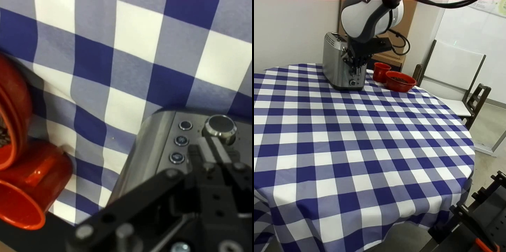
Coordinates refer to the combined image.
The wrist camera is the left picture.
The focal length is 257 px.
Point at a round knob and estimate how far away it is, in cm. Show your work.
Position in the image: (221, 126)
Endpoints: (205, 122), (236, 134)
Apparent size = √((236 − 205)² + (134 − 122)²) = 33 px
Actual size ≈ 2.5 cm
Distance from the camera = focal length × actual size ÷ apparent size = 257 × 2.5 ÷ 33 = 19.5 cm
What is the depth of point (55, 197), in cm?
33.1
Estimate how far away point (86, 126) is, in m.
0.306
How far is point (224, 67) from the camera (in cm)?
22.2
